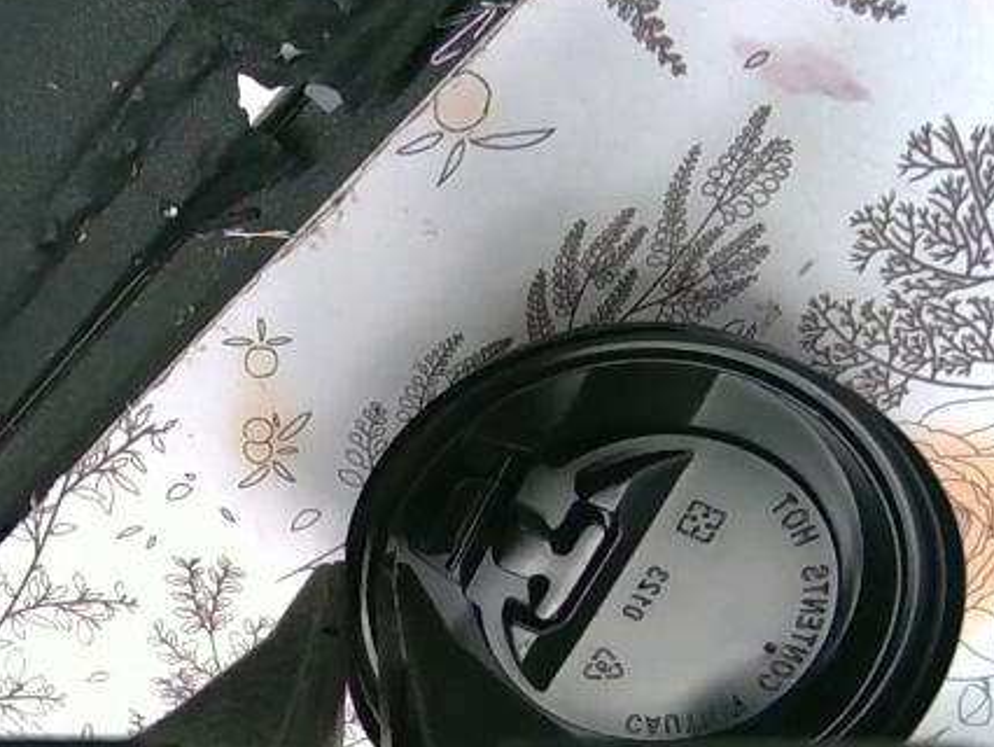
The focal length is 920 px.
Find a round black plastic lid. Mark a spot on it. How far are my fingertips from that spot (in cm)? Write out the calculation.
Where the fingertips would meet: pixel (363, 581), depth: about 14.9 cm
Round black plastic lid: pixel (668, 533), depth: about 14.7 cm
Forward = object depth - fingertip depth = 14.7 - 14.9 = -0.2 cm
Right of the fingertips: about 4.9 cm
Down from the fingertips: about -0.8 cm
Distance = sqrt(forward^2 + right^2 + down^2) = sqrt((-0.2)^2 + 4.9^2 + (-0.8)^2) = 5.0 cm
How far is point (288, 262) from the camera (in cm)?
14.7
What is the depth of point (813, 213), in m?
0.133
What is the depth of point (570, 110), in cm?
13.1
